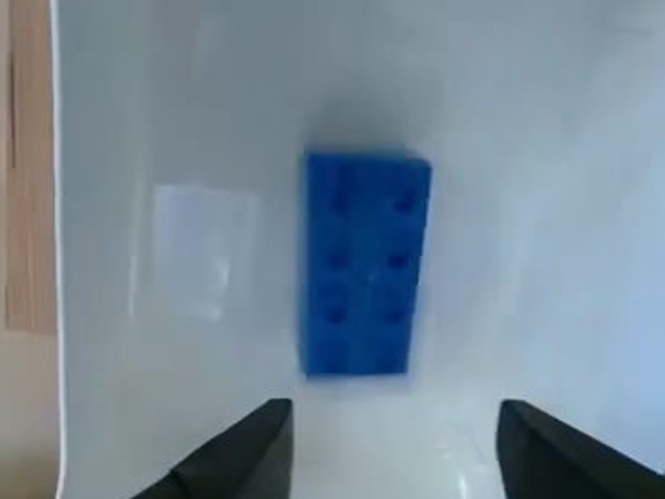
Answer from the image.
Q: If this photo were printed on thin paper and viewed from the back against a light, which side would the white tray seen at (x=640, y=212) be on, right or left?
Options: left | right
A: left
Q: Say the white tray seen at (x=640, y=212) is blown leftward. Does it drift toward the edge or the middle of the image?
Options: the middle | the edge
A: the middle
